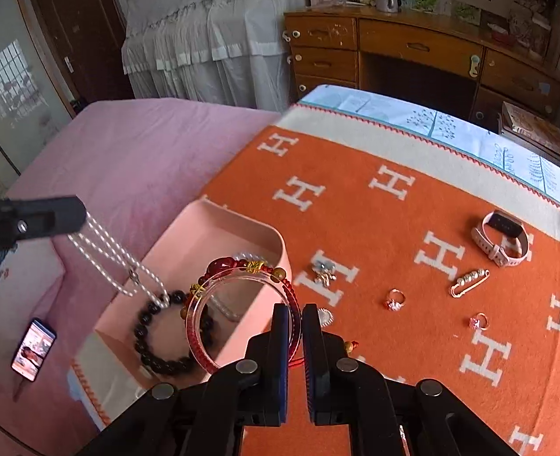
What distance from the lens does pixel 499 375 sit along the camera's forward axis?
15.3 cm

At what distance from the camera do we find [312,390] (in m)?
0.070

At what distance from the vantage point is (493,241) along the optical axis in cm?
23.2

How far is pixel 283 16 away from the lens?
3.362ft

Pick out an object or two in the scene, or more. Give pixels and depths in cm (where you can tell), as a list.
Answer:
- flower brooch [323, 273]: 24.7 cm
- cloth [458, 377]: 16.6 cm
- black bead bracelet [157, 341]
- pink tray [268, 244]: 26.4 cm
- pearl pin [470, 282]: 21.3 cm
- pearl necklace [118, 262]

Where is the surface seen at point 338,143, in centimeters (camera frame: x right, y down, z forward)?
(8.3, -12.1, 36.8)

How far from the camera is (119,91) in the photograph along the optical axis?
2.430 metres

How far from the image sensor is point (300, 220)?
29.7 cm

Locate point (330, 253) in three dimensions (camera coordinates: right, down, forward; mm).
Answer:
(50, 25, 265)

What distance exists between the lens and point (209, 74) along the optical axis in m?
1.362

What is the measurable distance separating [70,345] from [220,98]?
1.477 m

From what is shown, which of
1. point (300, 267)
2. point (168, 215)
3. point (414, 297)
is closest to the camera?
point (414, 297)

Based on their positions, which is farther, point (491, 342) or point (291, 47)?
point (291, 47)

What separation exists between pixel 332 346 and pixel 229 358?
0.130 meters

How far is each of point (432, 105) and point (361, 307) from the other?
3.751 feet

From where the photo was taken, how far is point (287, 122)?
0.422 meters

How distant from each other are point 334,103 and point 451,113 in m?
0.848
